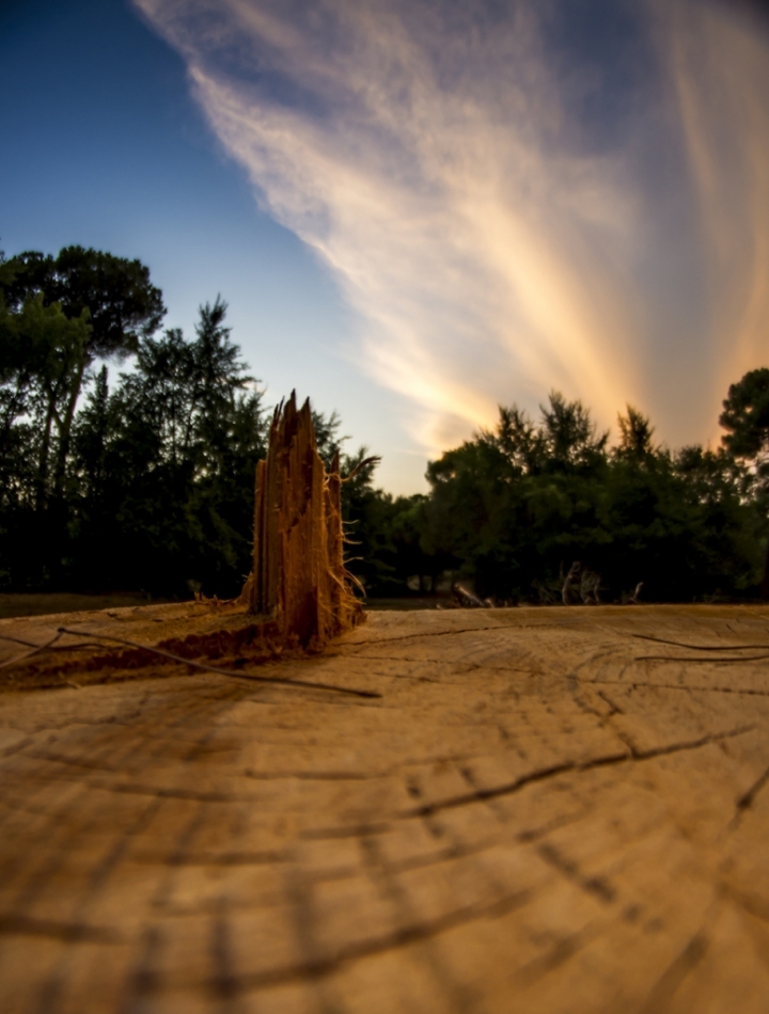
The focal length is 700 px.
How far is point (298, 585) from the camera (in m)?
0.270
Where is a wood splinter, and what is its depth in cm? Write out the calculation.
Position in the image: (299, 537)
Endpoints: (293, 392), (310, 648)
Apparent span = √((310 - 293)² + (648 - 392)²) = 257 px
Real span ≈ 10.5 cm
Distance from the camera = focal length × real span / apparent span = 700 × 10.5 / 257 = 28.6 cm
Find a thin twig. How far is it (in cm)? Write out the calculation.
Position in the image: (219, 668)
Endpoints: (59, 630), (379, 694)
Apparent span = √((379 - 59)² + (694 - 630)²) = 326 px
Real span ≈ 10.0 cm
Distance from the camera = focal length × real span / apparent span = 700 × 10.0 / 326 = 21.5 cm
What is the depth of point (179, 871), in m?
0.114
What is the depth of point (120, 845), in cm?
11.9
